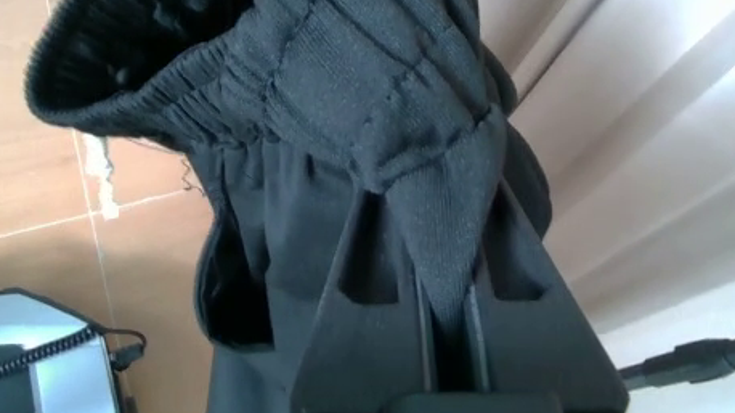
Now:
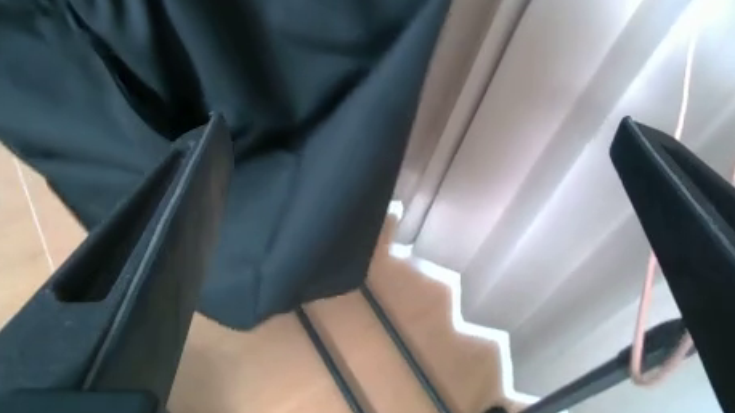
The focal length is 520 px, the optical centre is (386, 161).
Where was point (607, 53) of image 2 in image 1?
[677, 63]
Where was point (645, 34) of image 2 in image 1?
[723, 50]
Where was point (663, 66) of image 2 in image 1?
out of view
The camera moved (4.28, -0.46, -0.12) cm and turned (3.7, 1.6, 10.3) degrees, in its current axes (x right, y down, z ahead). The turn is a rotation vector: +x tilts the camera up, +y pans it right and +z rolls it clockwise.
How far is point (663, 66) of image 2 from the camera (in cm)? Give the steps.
In image 1: out of view, so can't triangulate
Estimated depth ≈ 68.0 cm
